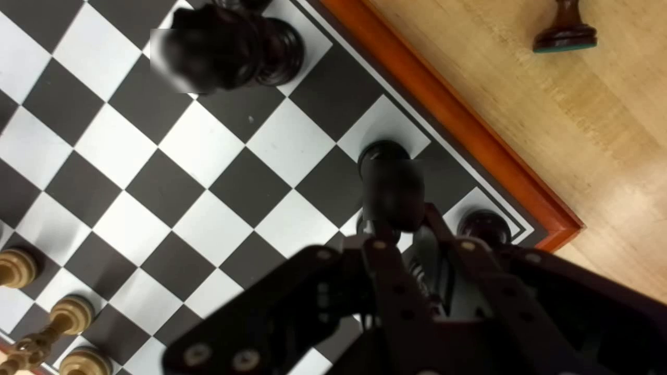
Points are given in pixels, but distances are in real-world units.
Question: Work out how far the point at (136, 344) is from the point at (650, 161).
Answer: approximately 373 mm

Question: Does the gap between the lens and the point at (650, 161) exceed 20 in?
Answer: no

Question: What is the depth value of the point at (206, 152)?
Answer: approximately 238 mm

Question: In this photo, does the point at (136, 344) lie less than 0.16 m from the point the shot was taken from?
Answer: no

